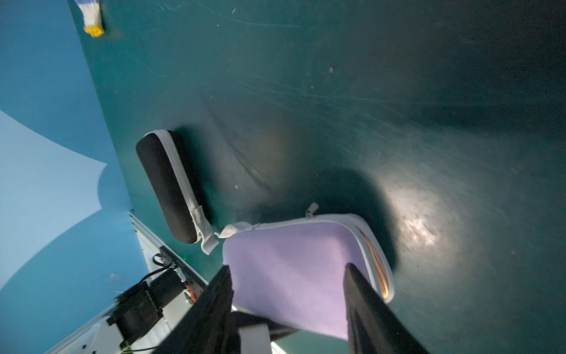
1. Quick one: depth of point (459, 33)? (Unit: mm) Answer in JSON.
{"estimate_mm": 106}
2. Find the distance between point (347, 109) and the camera. (Unit: mm) Answer in JSON.
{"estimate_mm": 150}
3. How much distance separates the camera from point (136, 168)? (Unit: mm) Answer in JSON.
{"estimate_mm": 469}
4. Depth-wise, point (80, 149) or point (110, 12): which comes first? Answer in JSON.
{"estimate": "point (110, 12)"}
5. depth of point (253, 220)
(Unit: mm) Answer in JSON.
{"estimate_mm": 259}
6. Roughly how far is point (347, 109) from point (253, 220) in the actual scene? (Unit: mm) Answer in JSON.
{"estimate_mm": 173}
